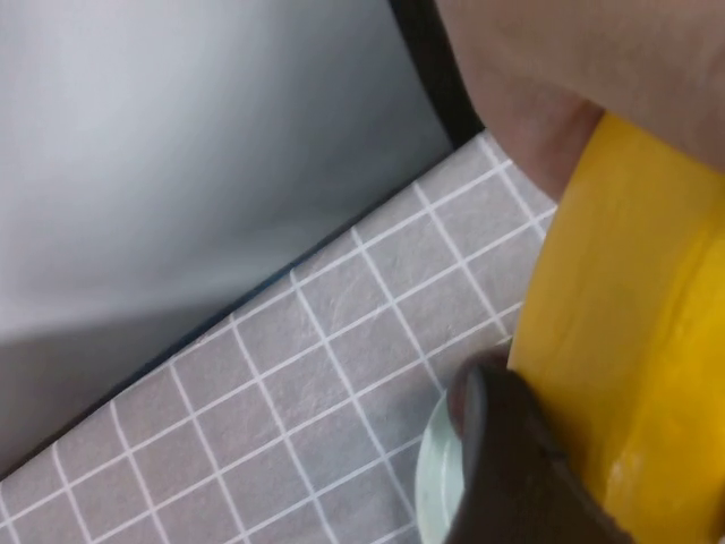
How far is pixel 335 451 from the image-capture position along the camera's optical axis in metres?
0.418

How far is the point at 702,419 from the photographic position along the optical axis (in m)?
0.085

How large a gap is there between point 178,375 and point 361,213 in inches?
6.46

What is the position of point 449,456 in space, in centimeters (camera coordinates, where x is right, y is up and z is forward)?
(5.1, -9.5, 38.7)

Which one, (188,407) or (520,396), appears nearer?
(520,396)

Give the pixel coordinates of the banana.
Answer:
(634, 339)

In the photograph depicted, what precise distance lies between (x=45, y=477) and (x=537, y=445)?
0.472 m

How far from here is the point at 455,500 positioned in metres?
0.070

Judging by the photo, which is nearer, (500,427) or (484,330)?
(500,427)

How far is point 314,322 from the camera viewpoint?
1.449ft

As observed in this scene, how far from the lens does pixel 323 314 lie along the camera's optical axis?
1.447 feet

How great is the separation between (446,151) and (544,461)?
384mm

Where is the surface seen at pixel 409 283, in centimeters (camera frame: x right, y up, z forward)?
(3.2, 0.2, 42.8)

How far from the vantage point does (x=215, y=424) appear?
447mm

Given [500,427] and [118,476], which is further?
[118,476]

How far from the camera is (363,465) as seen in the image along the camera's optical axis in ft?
1.348

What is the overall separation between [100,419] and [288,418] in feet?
0.457

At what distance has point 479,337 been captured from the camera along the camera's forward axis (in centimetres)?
40.7
